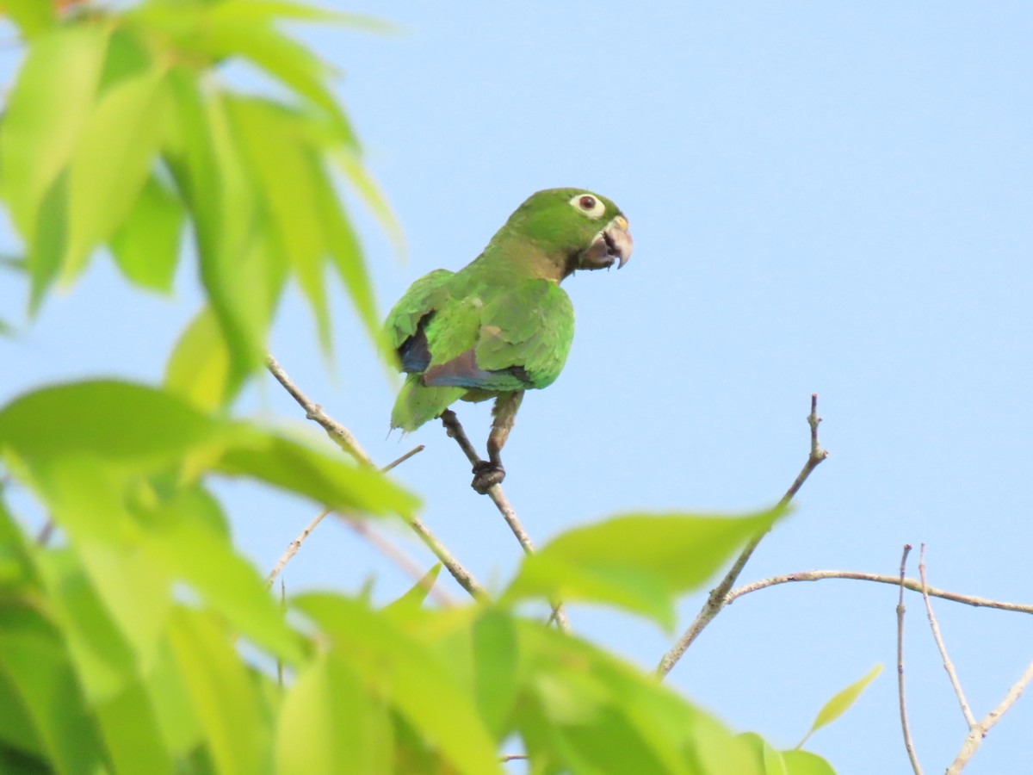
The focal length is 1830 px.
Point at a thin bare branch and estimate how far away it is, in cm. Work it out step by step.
Location: (745, 554)
Edges: (662, 676), (817, 394)
Size in pixels = sqrt((817 - 662)^2 + (676 - 394)^2) = 322 px
True size ≈ 19.0 cm
Distance from the camera = focal length * true size / size in pixels = 1830 * 19.0 / 322 = 108.0 cm
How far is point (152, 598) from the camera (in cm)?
61.1
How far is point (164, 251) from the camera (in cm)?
66.5
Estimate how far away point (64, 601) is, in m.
0.62
